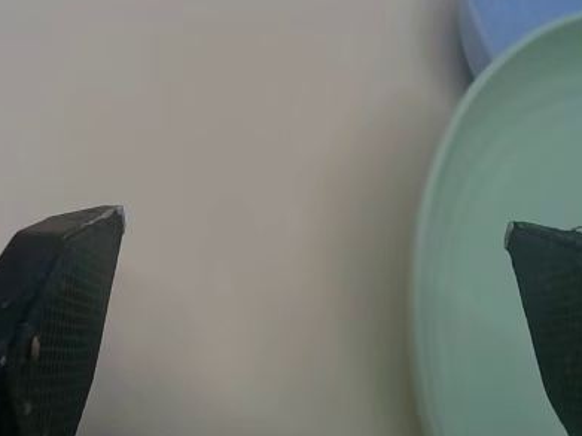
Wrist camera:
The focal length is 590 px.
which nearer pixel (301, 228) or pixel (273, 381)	pixel (273, 381)
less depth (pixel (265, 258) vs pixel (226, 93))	pixel (265, 258)
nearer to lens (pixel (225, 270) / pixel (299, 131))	pixel (225, 270)
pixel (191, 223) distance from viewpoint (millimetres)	146
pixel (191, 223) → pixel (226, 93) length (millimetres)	48
